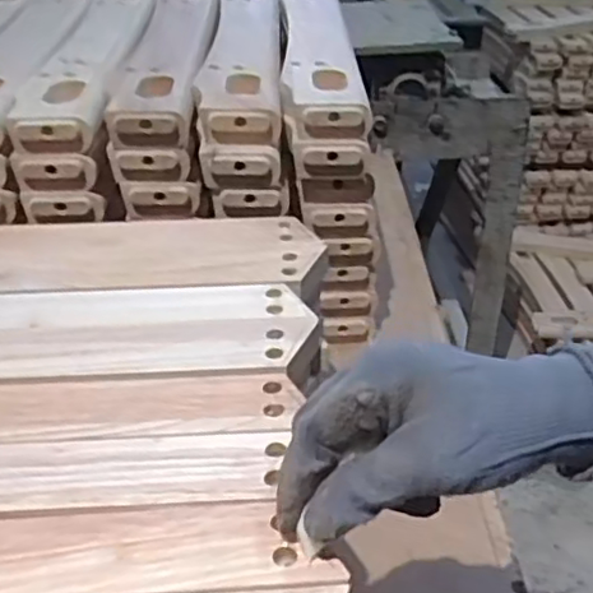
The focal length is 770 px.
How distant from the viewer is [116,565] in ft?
1.020

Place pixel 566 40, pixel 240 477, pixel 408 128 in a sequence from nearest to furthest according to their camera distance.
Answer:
pixel 240 477, pixel 408 128, pixel 566 40

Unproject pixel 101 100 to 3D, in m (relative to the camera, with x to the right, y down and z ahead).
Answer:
(-0.161, -0.162, 0.647)

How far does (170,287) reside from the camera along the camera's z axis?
1.602ft

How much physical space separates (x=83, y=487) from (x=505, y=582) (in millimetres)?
322

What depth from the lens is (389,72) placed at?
1.202 metres

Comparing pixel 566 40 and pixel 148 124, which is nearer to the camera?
pixel 148 124

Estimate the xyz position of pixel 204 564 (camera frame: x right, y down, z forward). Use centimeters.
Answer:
(-3.7, 10.8, 30.9)

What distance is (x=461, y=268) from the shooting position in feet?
6.838

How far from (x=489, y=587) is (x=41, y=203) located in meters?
0.451

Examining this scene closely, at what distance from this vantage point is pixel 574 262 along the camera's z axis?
1.848m

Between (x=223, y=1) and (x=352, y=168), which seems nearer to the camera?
(x=352, y=168)

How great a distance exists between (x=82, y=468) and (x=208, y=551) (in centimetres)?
8.0

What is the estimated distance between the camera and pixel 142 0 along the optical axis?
0.938 metres

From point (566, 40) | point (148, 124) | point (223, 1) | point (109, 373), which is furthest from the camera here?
point (566, 40)

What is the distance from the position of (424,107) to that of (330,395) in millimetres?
1005

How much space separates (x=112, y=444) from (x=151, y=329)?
94 millimetres

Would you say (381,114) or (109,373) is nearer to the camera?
(109,373)

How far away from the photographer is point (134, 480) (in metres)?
0.351

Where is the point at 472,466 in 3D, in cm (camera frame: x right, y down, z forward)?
(6.7, 6.4, 28.7)

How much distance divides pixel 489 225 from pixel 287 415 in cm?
104.3

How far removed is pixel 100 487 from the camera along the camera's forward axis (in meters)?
0.348

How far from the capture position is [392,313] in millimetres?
795
